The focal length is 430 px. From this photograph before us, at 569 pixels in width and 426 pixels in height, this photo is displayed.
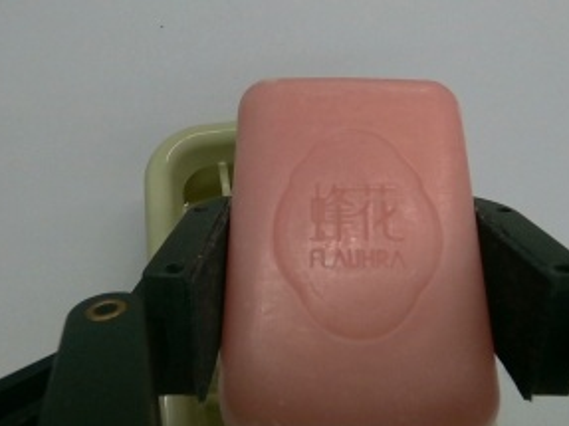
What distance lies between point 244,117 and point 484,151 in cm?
14.1

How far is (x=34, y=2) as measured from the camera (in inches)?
8.53

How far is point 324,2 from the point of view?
22.5cm

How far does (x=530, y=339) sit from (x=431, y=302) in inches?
0.66

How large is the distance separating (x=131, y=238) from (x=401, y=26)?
0.554 ft

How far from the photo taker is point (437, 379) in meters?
0.069

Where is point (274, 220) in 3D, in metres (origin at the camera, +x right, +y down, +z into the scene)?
(-0.002, 0.001, 0.076)

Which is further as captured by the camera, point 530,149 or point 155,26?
point 155,26

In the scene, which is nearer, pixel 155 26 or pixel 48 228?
pixel 48 228

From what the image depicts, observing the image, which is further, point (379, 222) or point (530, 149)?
point (530, 149)

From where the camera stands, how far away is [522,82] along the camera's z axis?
8.10 inches

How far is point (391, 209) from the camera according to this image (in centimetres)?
7.5

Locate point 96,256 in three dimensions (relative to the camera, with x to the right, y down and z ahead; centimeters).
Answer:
(-6.9, 1.6, 16.0)

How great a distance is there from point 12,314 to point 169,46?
0.134 m

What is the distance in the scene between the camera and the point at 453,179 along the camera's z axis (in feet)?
0.257

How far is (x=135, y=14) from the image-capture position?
21.6 cm

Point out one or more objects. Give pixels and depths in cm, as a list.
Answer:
- cream plastic soap dish (179, 169): 14.4 cm

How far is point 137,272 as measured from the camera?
0.517 ft
